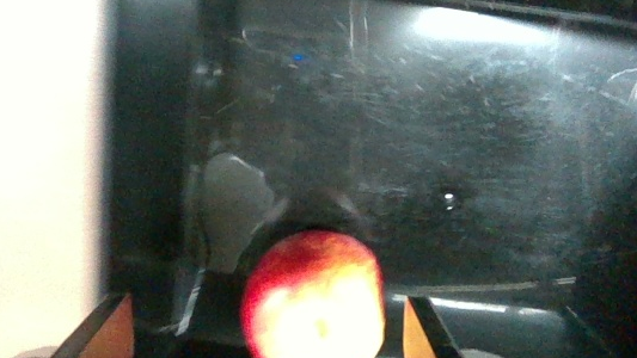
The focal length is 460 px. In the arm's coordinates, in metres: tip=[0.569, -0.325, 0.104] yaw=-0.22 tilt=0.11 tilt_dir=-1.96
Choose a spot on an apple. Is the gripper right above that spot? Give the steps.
Apple: at (313, 298)
Where the gripper would land: (283, 216)
Gap right in the image ≈ 0.016 m
Gap up in the image ≈ -0.016 m
Image right, in the arm's axes = (cos(yaw), sin(yaw)) = (cos(-0.22), sin(-0.22)) = (0.976, -0.218)
Image up, in the arm's axes = (-sin(yaw), cos(yaw)) = (0.218, 0.976)
Move = gap right × image right + gap up × image up = 0.016 × (0.976, -0.218) + (-0.016) × (0.218, 0.976) = (0.012, -0.019) m
Target = tip + move = (0.569, -0.325) + (0.012, -0.019) = (0.581, -0.344) m
Length of the move = √(0.012² + (-0.019)²) = 0.022 m
Lined up (within 0.02 m)? 0.022 ≥ 0.02, so no
